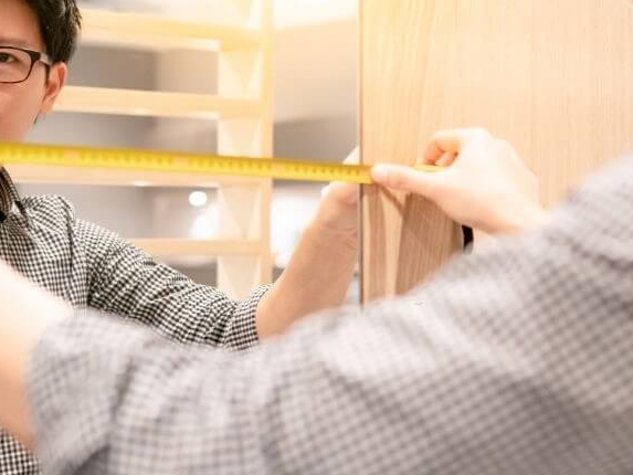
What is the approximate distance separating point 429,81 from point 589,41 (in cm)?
24

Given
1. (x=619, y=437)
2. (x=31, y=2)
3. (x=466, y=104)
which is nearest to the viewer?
(x=619, y=437)

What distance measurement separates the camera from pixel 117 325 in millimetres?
688

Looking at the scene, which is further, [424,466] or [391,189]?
[391,189]

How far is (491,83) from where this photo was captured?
138cm

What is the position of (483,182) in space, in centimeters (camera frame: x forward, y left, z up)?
(120, -19, 6)

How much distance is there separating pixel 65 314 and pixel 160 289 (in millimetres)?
627

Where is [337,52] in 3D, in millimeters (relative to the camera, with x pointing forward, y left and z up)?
(1452, -29, 252)

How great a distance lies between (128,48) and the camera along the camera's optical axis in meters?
1.28

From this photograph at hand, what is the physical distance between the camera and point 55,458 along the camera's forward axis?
654 mm

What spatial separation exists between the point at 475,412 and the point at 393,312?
0.09 metres

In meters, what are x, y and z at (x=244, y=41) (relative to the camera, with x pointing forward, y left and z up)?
(1.39, 0.09, 0.26)

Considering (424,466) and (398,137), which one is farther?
(398,137)

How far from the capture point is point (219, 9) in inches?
54.3

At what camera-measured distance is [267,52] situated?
1.41 meters

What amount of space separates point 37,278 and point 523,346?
0.79 m

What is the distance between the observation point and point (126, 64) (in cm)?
127

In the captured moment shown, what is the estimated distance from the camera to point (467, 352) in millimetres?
617

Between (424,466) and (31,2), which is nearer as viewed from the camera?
(424,466)

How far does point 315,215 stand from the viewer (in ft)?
4.48

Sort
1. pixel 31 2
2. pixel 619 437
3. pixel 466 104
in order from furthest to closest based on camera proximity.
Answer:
pixel 466 104 → pixel 31 2 → pixel 619 437

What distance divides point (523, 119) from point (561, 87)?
68 millimetres

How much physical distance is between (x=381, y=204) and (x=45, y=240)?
1.40ft
